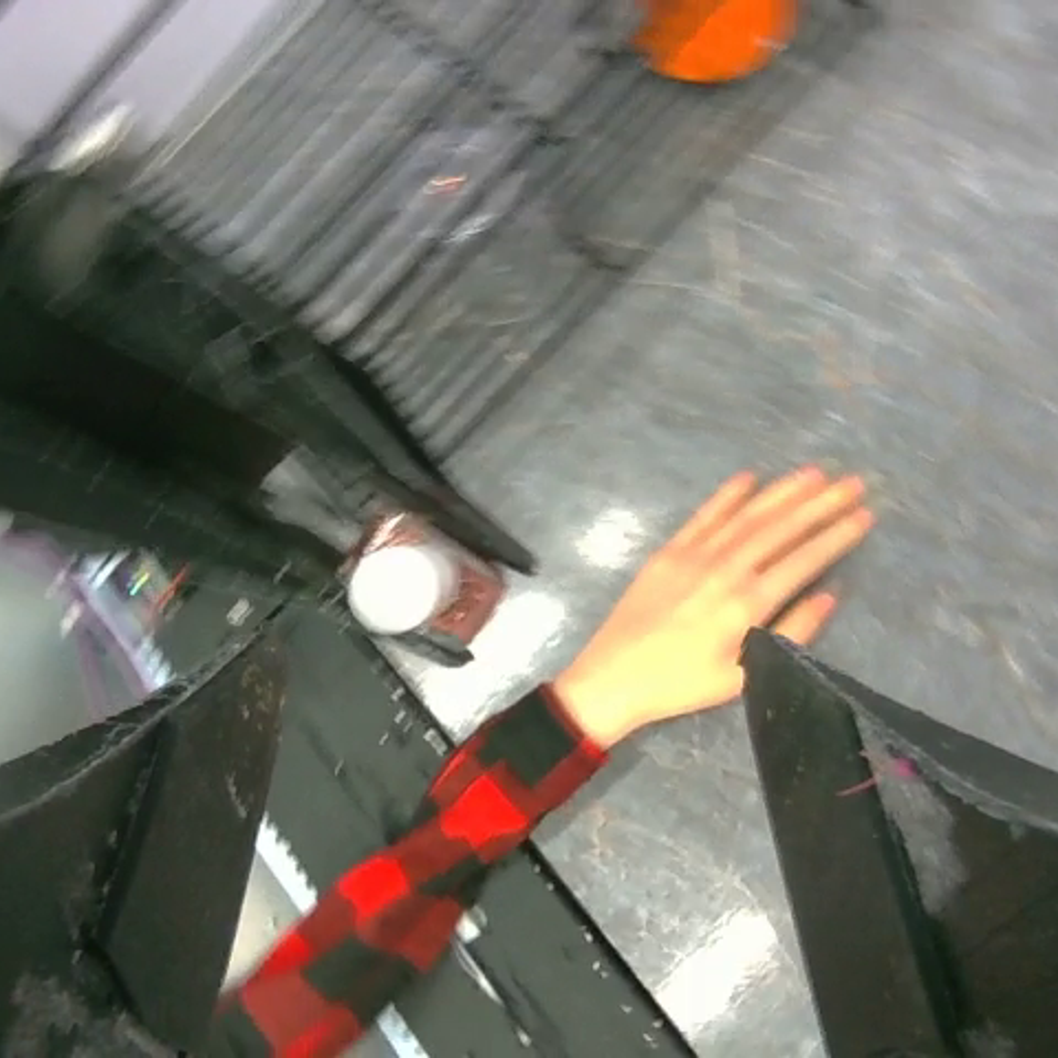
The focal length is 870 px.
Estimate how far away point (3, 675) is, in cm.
59.5
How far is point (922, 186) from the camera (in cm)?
48.5
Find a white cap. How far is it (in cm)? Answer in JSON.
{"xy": [400, 585], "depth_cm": 15.9}
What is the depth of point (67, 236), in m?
0.149
